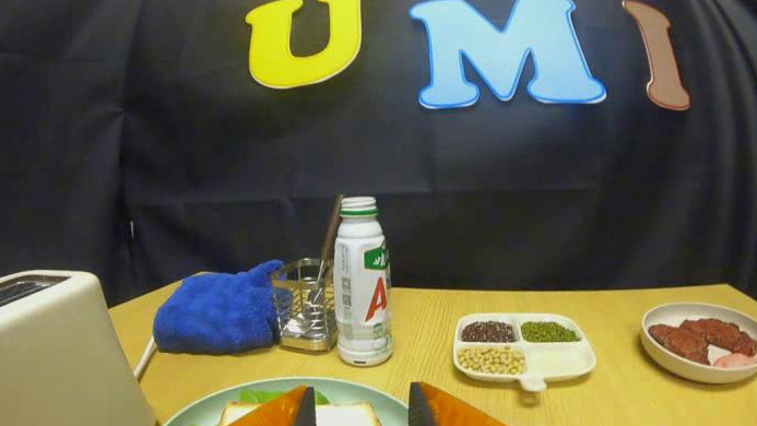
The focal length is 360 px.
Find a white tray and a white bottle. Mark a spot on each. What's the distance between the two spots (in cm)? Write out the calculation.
White tray: at (557, 361), depth ≈ 31.7 cm
White bottle: at (358, 253), depth ≈ 36.0 cm
Difference across the image ≈ 24.4 cm
Depth difference = 36.0 − 31.7 = 4.3 cm
Total distance = √(difference across the image² + depth difference²) = √(24.4² + 4.3²) = 24.8 cm
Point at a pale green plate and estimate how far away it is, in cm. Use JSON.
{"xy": [344, 390], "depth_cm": 28.0}
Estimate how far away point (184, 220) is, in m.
0.839
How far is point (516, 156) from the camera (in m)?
0.577
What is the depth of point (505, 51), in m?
0.536
